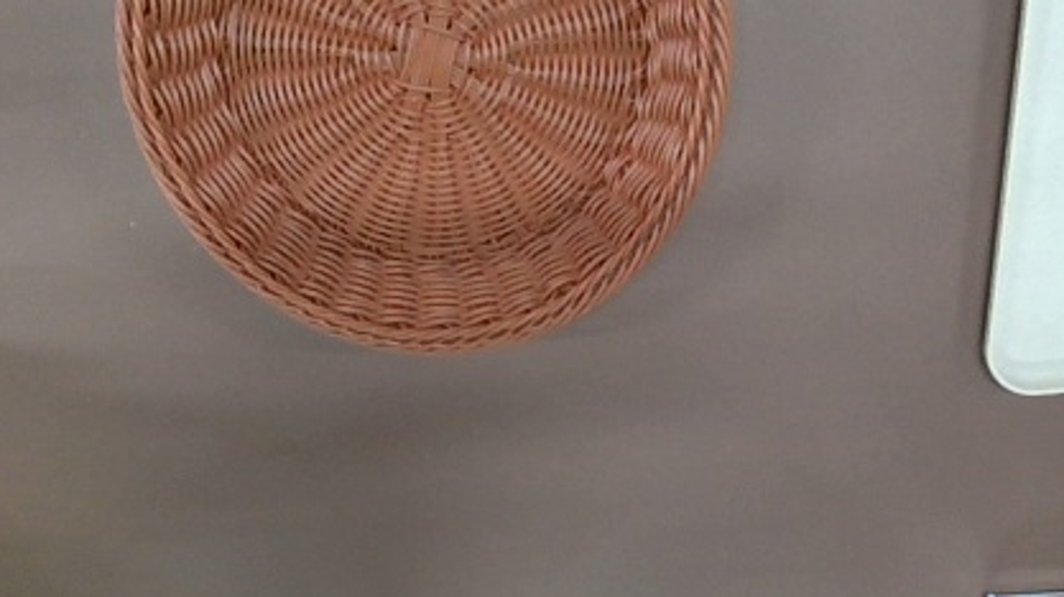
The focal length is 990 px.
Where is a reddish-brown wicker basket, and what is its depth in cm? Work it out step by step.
Position in the image: (424, 16)
Opposite edges: (121, 62), (728, 62)
Apparent size = 728 - 121 = 607 px
Physical size ≈ 29.0 cm
Distance = focal length · physical size / apparent size = 990 · 29.0 / 607 = 47.3 cm
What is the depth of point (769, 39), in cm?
52.5
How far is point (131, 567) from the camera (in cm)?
64.1
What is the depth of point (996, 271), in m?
0.57
